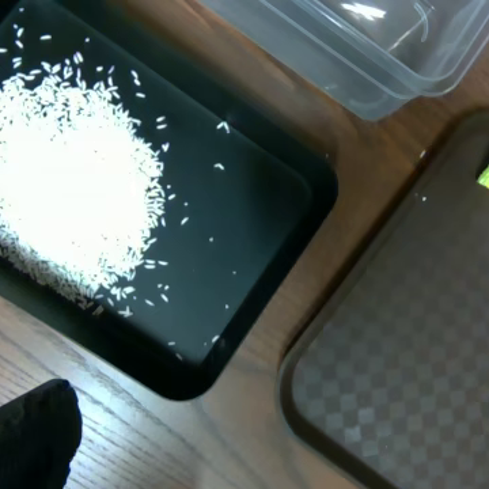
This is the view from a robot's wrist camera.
Input: If you start at the brown tray at (447,317) and move toward the black tray at (254,205) in the picture, do you go down or up?
Output: up
Input: Does 35 cm of forward motion overshoot the black tray at (254,205), in terms of where the gripper's fingertips end up?
Output: yes
Input: In which horizontal direction in the image should the gripper be moved to line up with the black tray at (254,205)?
Output: left
Input: Which way — right or left — should the gripper move to line up with the brown tray at (447,317)?
Output: right
